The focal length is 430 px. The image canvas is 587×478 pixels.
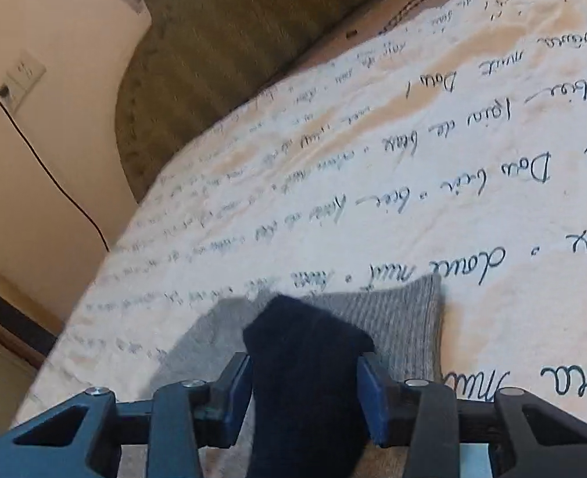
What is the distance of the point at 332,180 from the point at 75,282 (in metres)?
1.030

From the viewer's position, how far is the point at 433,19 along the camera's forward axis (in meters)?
0.478

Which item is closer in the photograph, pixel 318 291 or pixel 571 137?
pixel 571 137

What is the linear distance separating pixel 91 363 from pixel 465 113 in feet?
1.775

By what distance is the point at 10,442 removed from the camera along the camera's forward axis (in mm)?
56

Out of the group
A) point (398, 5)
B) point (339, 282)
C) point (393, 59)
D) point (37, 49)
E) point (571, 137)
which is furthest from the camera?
point (37, 49)

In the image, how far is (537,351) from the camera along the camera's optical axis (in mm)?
150

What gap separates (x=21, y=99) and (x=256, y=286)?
104.8cm

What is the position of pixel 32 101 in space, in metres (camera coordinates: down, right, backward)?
(-0.386, -0.714, -0.994)

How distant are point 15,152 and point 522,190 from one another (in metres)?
1.212

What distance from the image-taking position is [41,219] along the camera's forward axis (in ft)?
3.496

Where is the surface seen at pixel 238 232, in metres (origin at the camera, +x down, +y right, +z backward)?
(-0.007, -0.057, -0.453)

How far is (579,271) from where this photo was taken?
15.6 cm

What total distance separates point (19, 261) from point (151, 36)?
2.323 ft

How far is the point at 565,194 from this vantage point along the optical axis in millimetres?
187

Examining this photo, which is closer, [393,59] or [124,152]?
[393,59]

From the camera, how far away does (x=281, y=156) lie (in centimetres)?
50.3

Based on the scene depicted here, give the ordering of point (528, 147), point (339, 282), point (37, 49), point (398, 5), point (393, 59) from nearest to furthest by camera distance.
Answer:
point (528, 147), point (339, 282), point (393, 59), point (398, 5), point (37, 49)

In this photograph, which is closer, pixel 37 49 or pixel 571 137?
pixel 571 137

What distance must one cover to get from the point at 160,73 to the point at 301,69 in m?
0.357

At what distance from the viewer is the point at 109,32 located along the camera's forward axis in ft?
3.243

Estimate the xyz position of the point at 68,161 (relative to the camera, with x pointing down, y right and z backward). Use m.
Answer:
(-0.218, -0.614, -1.065)

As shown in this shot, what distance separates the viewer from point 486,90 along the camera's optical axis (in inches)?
11.71
